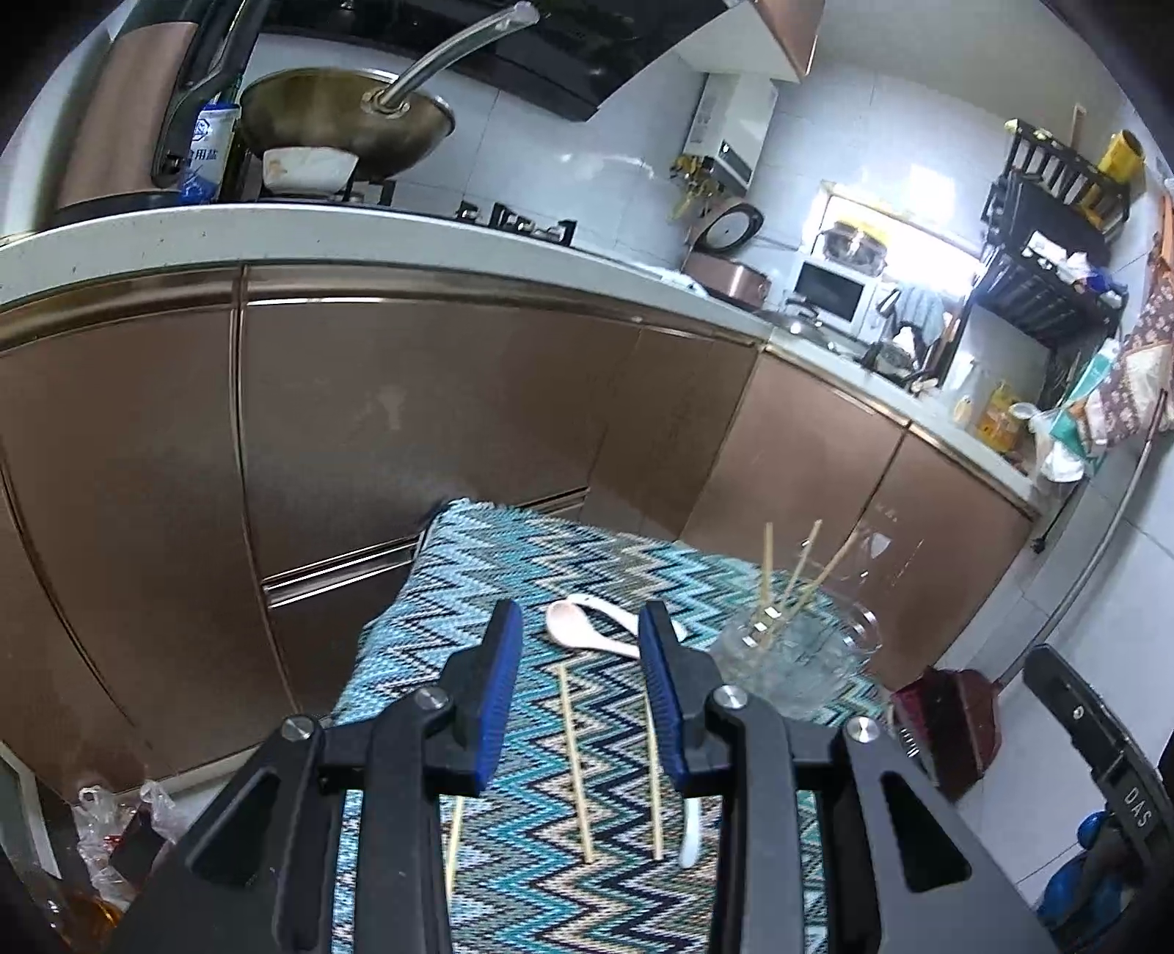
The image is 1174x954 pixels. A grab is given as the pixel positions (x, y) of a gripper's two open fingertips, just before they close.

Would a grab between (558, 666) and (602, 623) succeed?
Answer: No

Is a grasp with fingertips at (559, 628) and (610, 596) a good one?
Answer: No

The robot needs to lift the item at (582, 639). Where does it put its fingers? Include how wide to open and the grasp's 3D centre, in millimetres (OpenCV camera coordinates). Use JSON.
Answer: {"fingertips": [[534, 647], [593, 612]], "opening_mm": 86, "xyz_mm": [-16, 135, 436]}

